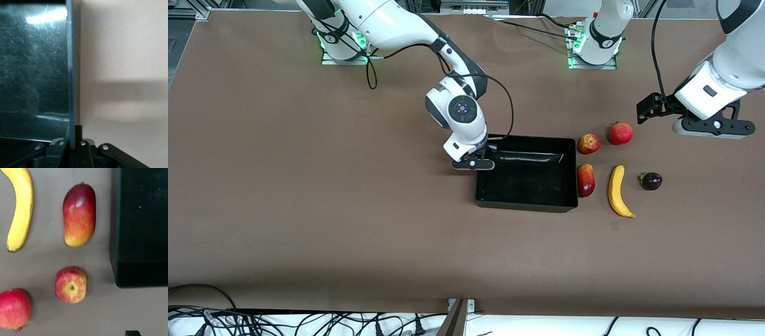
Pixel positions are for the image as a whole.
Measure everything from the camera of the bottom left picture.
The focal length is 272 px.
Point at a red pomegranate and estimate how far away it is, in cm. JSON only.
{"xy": [12, 309], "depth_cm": 51.6}
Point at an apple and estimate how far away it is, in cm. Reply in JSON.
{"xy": [71, 283], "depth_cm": 52.0}
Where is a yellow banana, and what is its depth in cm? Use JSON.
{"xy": [19, 202], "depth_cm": 51.2}
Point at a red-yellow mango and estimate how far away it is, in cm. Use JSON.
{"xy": [78, 215], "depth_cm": 49.3}
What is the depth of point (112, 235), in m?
0.521
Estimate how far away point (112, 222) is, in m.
0.521
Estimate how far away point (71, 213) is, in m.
0.496
